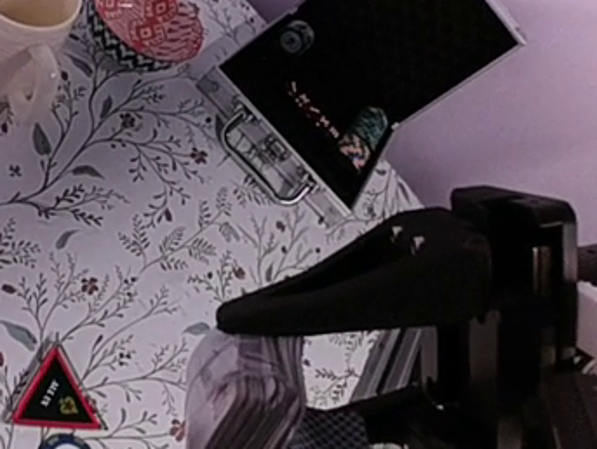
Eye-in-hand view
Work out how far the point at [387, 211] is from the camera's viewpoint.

71.4 centimeters.

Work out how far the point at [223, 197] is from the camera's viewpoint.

53.8 centimeters.

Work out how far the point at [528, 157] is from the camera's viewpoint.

75.1 centimeters.

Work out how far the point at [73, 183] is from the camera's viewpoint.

43.3 centimeters.

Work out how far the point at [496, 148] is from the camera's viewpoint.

76.2 centimeters.

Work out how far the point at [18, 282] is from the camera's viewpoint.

36.9 centimeters.

